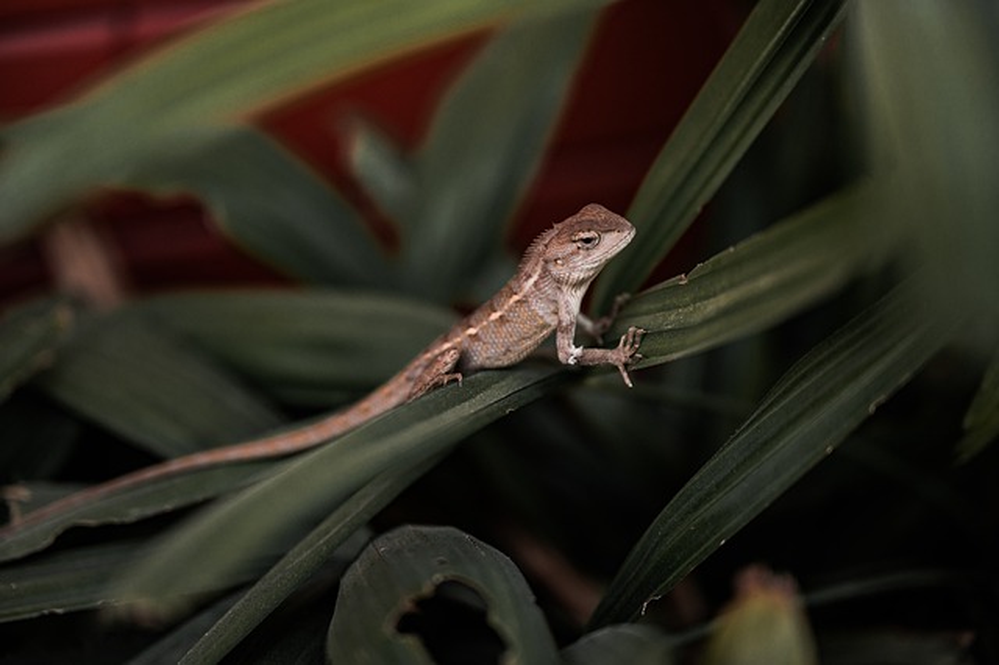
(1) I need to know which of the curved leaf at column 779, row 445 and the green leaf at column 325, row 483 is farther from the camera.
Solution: The curved leaf.
